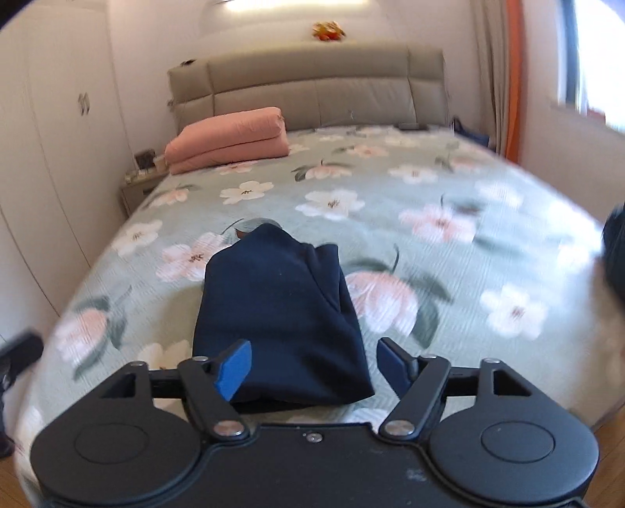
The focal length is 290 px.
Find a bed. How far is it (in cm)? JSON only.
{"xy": [449, 188], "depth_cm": 89.5}
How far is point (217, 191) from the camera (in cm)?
100.2
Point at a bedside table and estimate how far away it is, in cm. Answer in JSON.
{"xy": [141, 188], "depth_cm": 172.3}
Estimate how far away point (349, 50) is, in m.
1.496
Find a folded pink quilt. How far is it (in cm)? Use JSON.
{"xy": [231, 137], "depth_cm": 124.3}
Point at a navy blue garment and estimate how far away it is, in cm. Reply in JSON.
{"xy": [279, 313], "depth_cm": 40.3}
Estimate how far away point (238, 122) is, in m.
1.256
